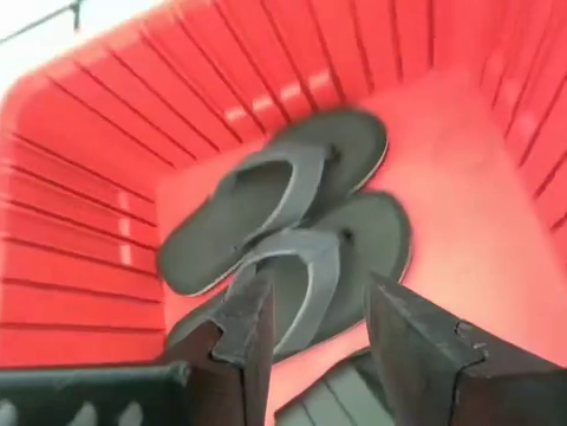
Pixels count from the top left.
### Compared with the jaws, is the bin seen at 508,84 on the left or the right?
Right, I think.

### Is the bin seen at 508,84 higher or lower than the gripper's aim point in the wrist camera, and by what distance, in mm?
Moving 51 millimeters up aligns it.

### Find the distance between the bin seen at 508,84 and the camera. Report lengths in mm.
307 millimeters from the camera.

### What's the approach-axis offset to the flip-flop seen at 319,160 from the fingertips, in mm?
262 millimeters along the approach axis.

